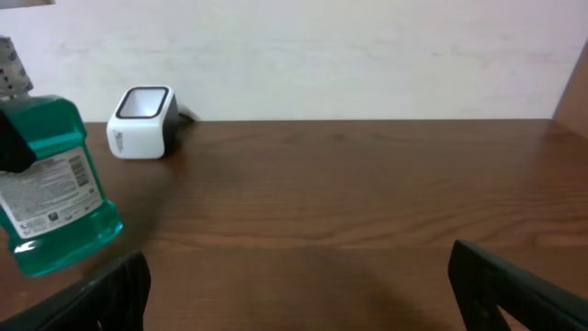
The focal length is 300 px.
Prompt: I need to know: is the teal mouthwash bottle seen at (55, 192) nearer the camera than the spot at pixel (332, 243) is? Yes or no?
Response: Yes.

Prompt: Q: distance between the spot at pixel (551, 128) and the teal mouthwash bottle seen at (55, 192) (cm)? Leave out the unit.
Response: 76.0

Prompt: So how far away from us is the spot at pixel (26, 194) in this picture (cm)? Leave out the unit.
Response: 20.3

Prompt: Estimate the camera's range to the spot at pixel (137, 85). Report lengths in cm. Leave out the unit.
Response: 57.1

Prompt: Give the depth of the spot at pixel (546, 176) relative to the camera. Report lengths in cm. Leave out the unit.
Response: 42.4

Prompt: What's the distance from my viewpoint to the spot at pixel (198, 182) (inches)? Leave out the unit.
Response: 16.5

